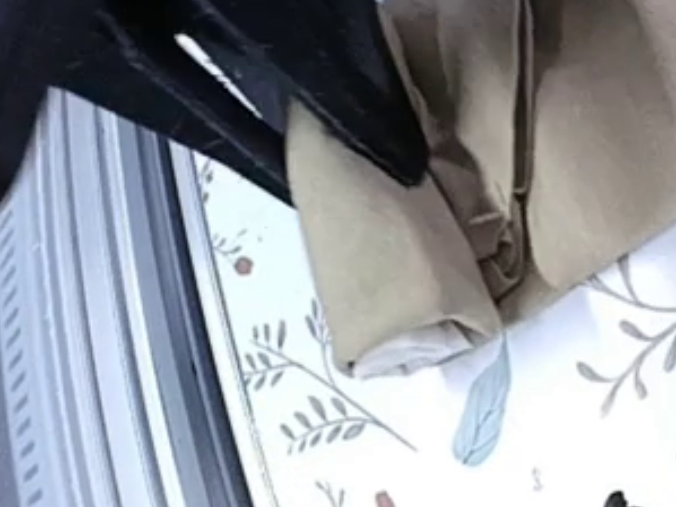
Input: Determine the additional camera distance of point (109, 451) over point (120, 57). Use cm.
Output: 13.2
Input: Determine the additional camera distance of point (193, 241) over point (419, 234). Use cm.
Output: 10.8
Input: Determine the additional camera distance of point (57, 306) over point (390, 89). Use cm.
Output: 15.6
